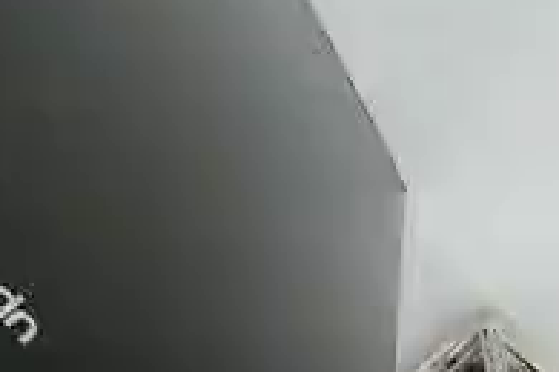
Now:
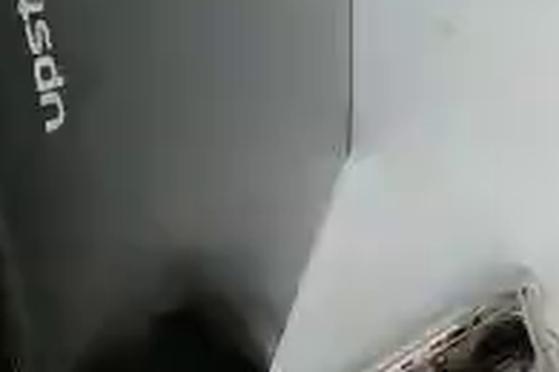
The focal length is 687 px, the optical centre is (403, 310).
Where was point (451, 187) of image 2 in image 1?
[405, 240]
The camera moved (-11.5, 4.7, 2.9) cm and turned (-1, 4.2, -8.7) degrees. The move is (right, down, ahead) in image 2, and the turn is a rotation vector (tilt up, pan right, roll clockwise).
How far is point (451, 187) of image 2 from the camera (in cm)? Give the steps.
Match in image 1: (405, 240)
Lens distortion: small
Without the rotation = (405, 240) rotated by (1, -4.2, 8.7) degrees = (366, 225)
Shift in x = 366 − 451 = -85 px
Pixels from centre = 366 − 403 = -37 px
Depth = (focal length × move right − pixels from centre × move ahead) / shift = (687 × (-11.5) − (-37) × 2.9) / (-85) = (-7900.5 − (-107.3)) / (-85) = -7793.2 / (-85) = 91.7 cm
